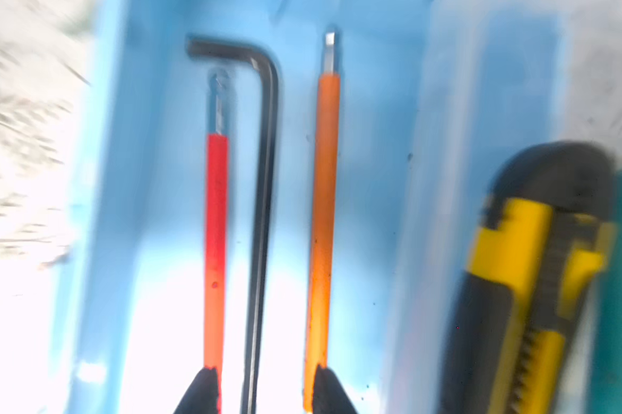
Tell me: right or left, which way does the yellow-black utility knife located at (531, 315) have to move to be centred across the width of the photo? left
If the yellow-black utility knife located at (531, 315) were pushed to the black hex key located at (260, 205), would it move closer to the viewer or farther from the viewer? farther
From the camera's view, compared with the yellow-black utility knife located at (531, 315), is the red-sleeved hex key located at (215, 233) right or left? left
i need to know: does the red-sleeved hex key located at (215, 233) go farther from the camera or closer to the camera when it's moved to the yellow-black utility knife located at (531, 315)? closer
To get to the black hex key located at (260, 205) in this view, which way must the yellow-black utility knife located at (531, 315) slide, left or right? left
